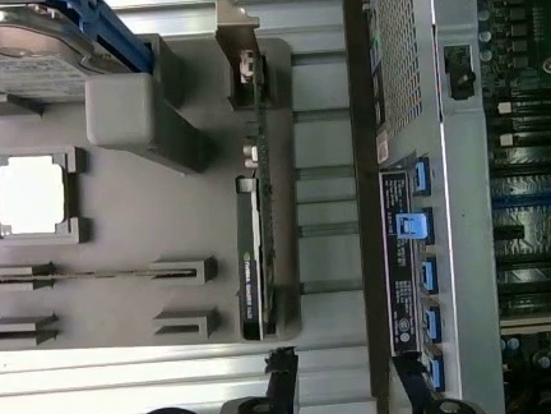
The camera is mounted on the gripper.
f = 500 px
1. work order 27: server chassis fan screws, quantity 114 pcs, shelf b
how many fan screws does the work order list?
114 pcs
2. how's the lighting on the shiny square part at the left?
overexposed, washed out to white
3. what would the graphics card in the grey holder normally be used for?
processing graphics or speeding up computing
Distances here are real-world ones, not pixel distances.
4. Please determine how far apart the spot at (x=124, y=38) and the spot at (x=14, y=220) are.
Taking depth into account, the spot at (x=124, y=38) and the spot at (x=14, y=220) are 15.0 centimeters apart.
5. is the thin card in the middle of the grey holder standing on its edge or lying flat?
it's standing on its edge in the holder.
